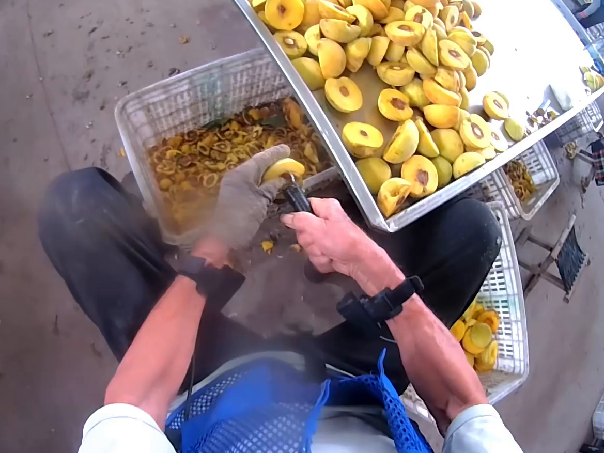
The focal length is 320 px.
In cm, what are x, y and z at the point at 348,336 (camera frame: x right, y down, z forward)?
(7.6, 17.4, 47.9)

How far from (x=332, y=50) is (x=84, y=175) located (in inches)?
16.63

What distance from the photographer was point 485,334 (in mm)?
749

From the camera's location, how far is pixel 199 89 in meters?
0.684

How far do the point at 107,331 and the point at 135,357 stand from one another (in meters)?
0.068

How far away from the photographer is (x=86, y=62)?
0.832 metres

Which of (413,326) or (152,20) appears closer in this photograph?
(413,326)

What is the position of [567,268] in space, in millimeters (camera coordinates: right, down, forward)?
(959, 149, 832)

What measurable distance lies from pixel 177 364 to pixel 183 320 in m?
0.055

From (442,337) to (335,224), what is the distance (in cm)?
19.5

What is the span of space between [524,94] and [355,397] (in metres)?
0.923

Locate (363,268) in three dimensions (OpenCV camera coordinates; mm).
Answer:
(76, 51, 383)

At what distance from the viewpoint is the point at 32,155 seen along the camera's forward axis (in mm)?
734

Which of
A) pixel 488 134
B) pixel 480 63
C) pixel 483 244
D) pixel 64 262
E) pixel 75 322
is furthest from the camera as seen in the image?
pixel 75 322

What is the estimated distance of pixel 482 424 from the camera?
25.1 centimetres

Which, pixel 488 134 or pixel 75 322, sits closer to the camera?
pixel 488 134

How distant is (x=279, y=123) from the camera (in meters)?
0.907

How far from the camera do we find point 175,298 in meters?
0.337

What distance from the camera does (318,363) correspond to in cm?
41.4

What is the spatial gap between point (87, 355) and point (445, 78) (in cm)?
107.2

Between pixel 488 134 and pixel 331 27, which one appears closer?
pixel 331 27

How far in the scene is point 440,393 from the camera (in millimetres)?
327

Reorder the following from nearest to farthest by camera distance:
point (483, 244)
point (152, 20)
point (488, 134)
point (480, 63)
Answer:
1. point (483, 244)
2. point (488, 134)
3. point (480, 63)
4. point (152, 20)
